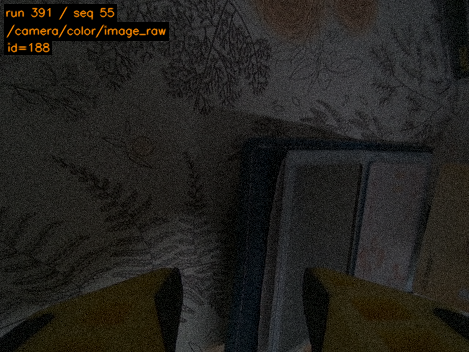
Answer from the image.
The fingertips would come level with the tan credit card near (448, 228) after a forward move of 71 millimeters.
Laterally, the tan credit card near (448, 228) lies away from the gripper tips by 126 millimeters to the right.
